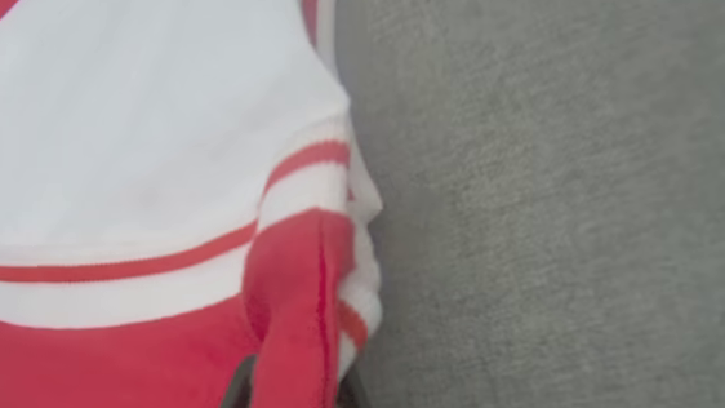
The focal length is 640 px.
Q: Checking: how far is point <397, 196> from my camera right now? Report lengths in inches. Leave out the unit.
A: 4.8
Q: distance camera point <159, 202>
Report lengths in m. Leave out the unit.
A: 0.129
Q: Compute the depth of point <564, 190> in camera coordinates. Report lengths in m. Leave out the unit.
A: 0.112
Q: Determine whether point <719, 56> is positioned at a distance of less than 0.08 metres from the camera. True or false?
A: False
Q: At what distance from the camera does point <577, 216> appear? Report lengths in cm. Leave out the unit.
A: 11.1
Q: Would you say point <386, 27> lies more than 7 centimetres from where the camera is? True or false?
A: True
